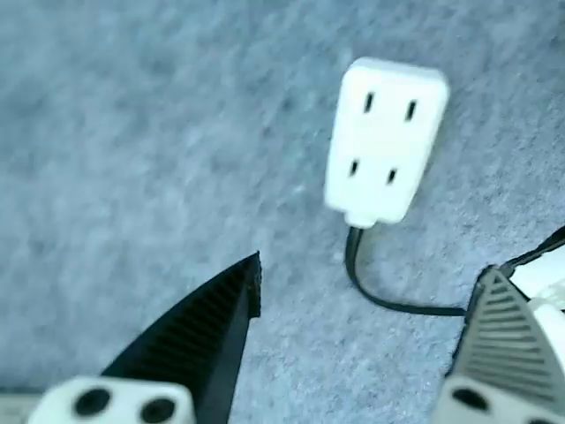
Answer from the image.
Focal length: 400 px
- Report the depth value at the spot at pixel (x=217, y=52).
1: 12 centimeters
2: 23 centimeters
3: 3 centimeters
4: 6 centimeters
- 1
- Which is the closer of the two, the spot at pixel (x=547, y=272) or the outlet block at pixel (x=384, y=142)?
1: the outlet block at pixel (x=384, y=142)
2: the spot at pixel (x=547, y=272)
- 1
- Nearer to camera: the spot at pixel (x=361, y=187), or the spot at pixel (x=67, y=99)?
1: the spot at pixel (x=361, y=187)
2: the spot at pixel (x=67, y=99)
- 2
